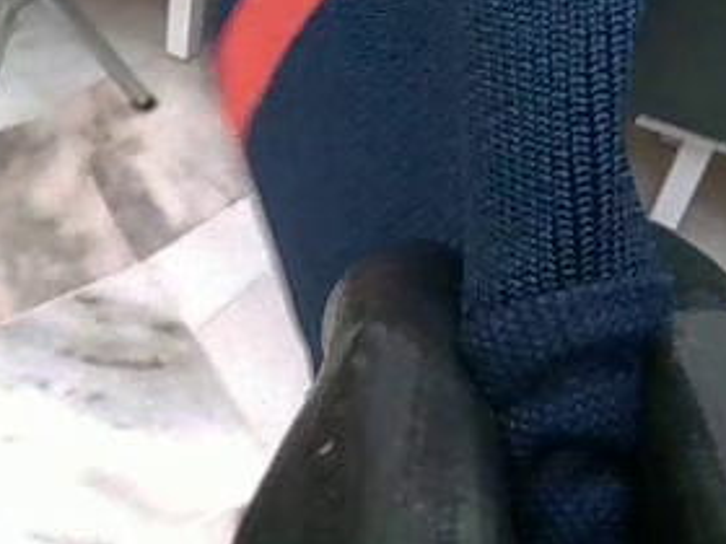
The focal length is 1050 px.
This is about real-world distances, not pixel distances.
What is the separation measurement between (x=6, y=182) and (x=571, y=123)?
1.275 m

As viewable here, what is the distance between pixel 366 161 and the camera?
0.131 meters

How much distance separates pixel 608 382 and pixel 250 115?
9.1 cm

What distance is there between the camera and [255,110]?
0.148m

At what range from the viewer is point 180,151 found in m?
1.361

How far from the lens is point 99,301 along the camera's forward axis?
3.768 feet

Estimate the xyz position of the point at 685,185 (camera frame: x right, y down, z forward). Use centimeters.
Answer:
(40.3, -10.9, 131.9)

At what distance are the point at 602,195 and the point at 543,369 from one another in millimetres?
13

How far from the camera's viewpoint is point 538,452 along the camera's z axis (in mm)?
70

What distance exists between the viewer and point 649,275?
0.237 feet

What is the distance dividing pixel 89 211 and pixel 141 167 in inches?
4.23

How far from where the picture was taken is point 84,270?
1177 mm

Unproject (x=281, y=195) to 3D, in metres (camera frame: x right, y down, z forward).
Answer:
(-0.012, -0.011, 0.148)

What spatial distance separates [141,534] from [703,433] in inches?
36.98

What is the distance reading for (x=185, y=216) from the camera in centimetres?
127.5

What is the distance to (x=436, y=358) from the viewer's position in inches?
2.76

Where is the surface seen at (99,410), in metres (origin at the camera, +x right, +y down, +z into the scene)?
(-0.262, 0.138, 1.041)
